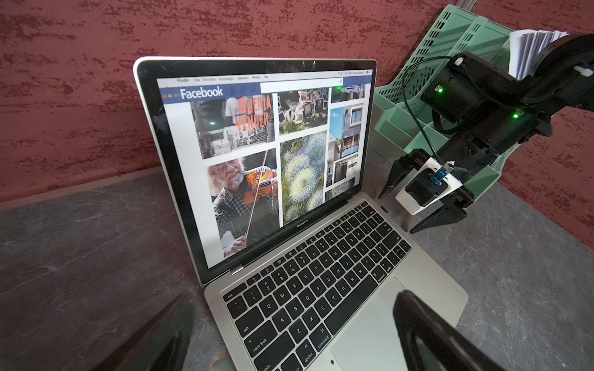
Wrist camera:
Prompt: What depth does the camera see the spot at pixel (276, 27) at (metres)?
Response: 0.320

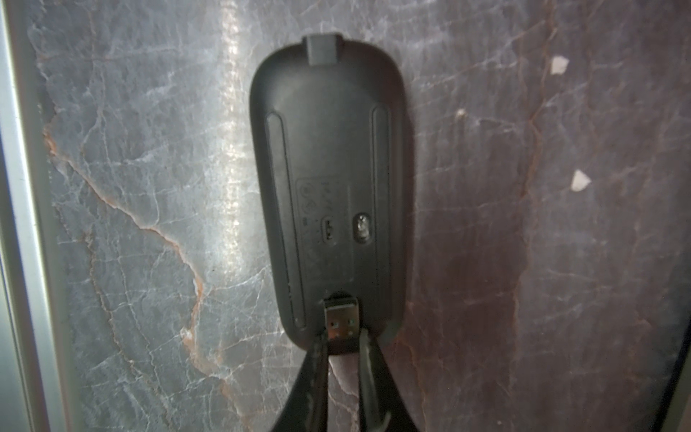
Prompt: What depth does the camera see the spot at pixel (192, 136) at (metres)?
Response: 0.102

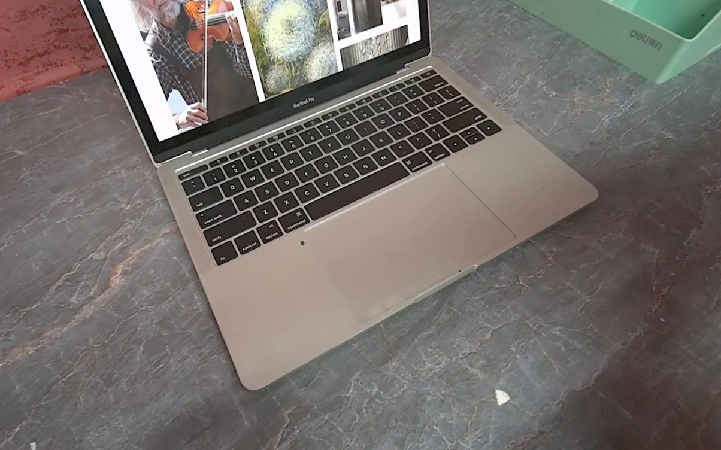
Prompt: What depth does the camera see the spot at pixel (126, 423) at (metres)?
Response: 0.228

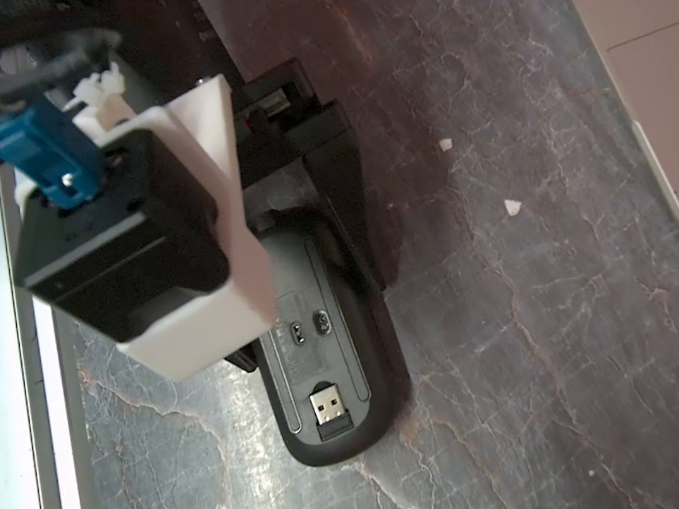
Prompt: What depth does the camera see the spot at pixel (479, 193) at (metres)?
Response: 0.244

